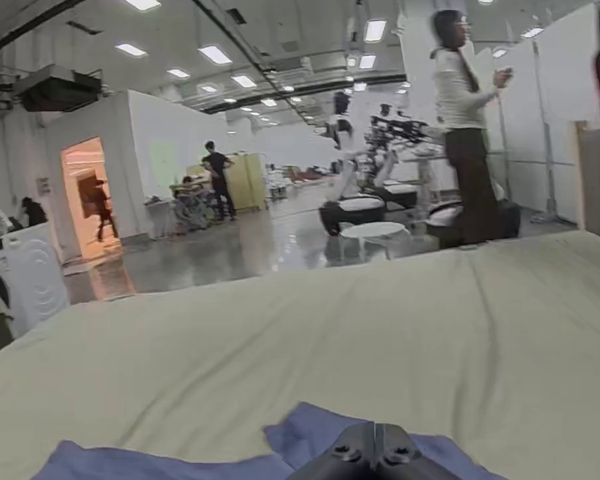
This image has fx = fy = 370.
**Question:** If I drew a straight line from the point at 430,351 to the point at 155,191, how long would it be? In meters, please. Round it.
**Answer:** 7.79

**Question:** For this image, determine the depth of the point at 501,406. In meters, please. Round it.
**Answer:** 0.37

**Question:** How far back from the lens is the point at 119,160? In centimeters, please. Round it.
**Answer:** 711

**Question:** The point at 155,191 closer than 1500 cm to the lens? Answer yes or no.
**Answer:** Yes

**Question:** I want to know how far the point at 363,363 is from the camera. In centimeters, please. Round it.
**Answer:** 56

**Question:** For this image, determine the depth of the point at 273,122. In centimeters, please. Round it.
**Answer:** 824

